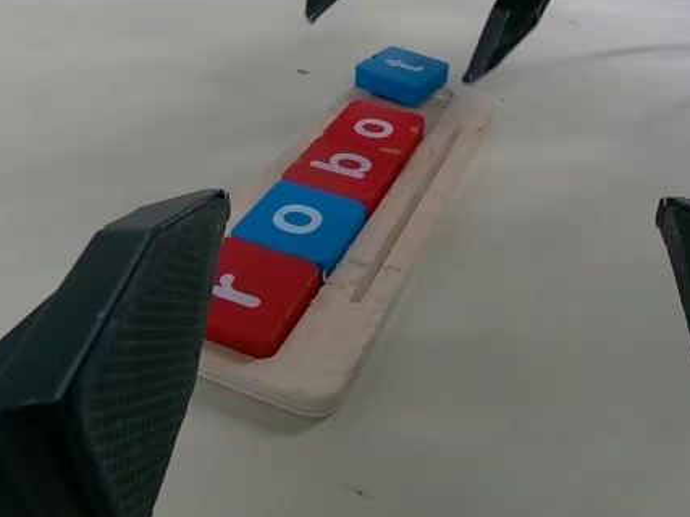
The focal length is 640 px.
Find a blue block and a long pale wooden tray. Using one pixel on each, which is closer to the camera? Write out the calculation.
Blue block: pixel (398, 75), depth ≈ 28.8 cm
Long pale wooden tray: pixel (312, 370), depth ≈ 16.1 cm
Compare the depths: 16.1 < 28.8
Closer: long pale wooden tray
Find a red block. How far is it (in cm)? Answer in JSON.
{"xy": [265, 286], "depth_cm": 17.3}
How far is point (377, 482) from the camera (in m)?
0.148
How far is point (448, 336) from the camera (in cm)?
18.6
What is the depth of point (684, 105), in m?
0.331
